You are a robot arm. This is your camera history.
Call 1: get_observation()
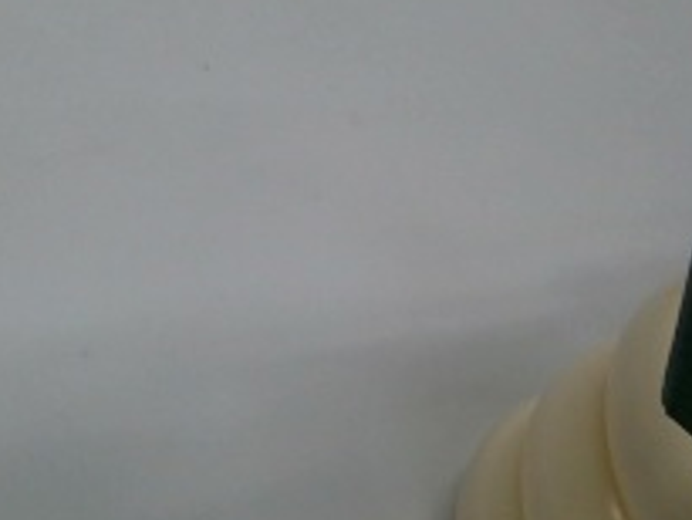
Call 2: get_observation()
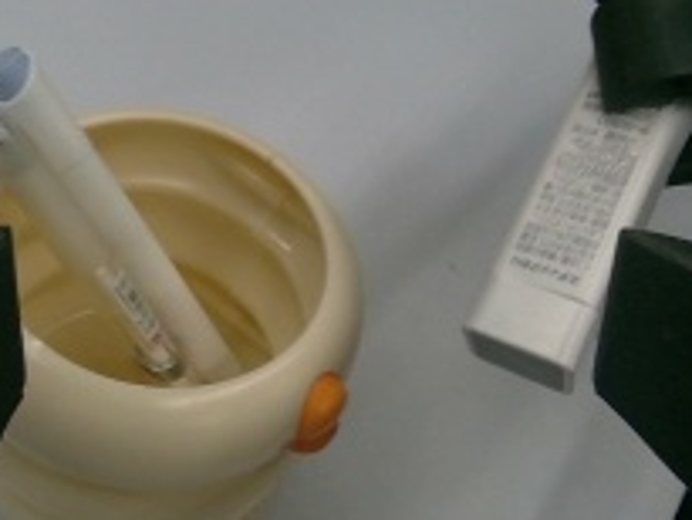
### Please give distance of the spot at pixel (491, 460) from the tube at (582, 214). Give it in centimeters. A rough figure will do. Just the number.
16

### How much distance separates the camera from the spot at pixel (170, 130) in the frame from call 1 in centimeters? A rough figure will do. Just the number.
26

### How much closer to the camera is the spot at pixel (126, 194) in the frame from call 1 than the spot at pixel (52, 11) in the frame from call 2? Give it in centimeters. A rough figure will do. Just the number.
11

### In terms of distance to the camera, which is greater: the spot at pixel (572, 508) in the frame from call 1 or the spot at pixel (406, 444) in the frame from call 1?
spot at pixel (406, 444) in the frame from call 1

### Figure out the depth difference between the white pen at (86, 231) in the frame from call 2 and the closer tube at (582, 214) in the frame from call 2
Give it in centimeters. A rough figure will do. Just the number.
4

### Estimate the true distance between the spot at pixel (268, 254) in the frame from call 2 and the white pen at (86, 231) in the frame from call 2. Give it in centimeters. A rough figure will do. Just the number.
6

